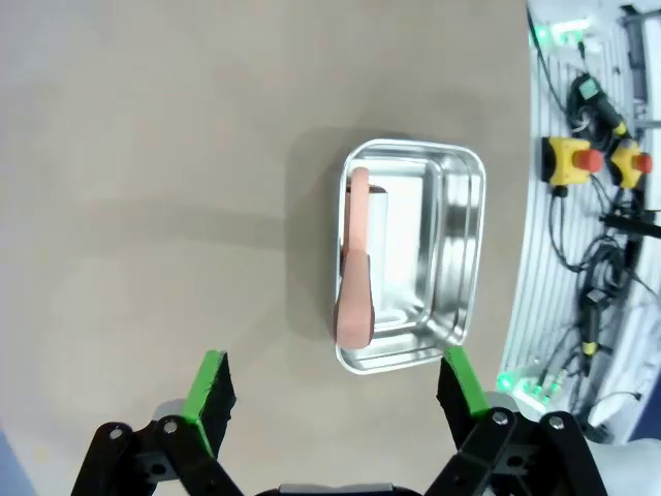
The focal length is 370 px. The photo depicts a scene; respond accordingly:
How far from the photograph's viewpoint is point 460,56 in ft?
1.044

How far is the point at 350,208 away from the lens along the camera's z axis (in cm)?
26.4

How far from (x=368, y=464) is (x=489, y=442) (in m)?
0.384

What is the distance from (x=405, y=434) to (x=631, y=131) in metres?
0.821

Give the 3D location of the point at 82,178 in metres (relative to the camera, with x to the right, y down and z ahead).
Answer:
(-0.196, -0.060, 0.249)

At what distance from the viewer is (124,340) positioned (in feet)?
0.943

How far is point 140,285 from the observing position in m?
0.283

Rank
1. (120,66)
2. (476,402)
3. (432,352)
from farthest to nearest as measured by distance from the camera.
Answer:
(432,352) > (120,66) > (476,402)

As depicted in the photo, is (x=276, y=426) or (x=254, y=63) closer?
(x=254, y=63)

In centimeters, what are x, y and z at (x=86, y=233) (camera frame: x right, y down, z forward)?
(-19.6, -1.7, 25.9)

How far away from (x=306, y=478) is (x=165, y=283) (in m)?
0.277

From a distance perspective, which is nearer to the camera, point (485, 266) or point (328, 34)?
point (328, 34)

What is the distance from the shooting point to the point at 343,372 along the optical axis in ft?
1.182

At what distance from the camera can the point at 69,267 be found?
26.0 centimetres

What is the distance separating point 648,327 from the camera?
2.518 ft

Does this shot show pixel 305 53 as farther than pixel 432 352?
No

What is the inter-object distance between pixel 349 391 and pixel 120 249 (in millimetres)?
257

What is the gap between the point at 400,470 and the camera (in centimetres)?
42.7

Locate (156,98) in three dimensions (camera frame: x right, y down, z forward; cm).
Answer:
(-13.4, -12.1, 25.4)

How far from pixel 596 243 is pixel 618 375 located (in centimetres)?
42.9

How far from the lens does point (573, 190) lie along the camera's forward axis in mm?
601

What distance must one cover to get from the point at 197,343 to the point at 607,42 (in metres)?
0.940

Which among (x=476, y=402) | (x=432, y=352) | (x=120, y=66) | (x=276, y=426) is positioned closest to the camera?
(x=476, y=402)
